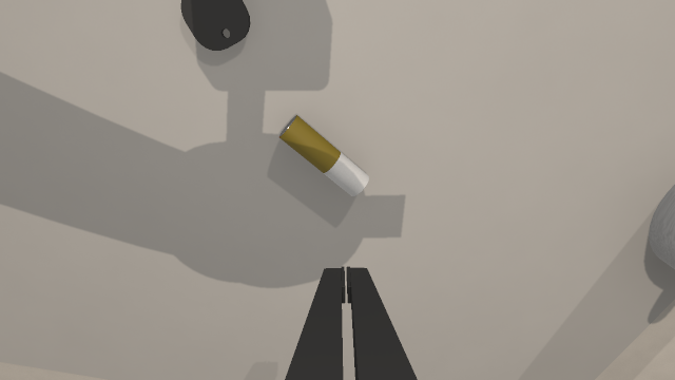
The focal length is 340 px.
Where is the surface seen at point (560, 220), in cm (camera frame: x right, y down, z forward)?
(13.5, 1.8, 20.4)

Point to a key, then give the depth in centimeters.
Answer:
[215,20], 14.9 centimeters

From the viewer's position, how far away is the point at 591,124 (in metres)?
0.178

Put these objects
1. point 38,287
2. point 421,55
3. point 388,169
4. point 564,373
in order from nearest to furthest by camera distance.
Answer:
point 421,55 → point 388,169 → point 38,287 → point 564,373

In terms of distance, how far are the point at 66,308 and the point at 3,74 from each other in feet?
0.496

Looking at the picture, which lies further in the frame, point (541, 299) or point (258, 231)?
point (541, 299)

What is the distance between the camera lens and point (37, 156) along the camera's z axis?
0.586ft

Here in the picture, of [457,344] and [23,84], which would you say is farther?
[457,344]

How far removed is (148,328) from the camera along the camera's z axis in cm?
23.6

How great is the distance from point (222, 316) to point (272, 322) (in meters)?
0.035

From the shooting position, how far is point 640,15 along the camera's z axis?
15.6cm

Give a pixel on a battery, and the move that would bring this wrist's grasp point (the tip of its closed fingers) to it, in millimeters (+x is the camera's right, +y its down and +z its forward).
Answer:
[324, 156], offset (-10, -52, 27)

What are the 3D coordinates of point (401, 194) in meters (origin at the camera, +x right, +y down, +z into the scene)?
(0.037, 0.003, 0.194)

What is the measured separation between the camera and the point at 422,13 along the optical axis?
0.153m

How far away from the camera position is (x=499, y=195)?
0.196 metres

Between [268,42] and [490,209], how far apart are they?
153mm

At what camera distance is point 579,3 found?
0.501ft

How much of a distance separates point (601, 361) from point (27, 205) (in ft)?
1.338

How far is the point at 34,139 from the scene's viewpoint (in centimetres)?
17.4
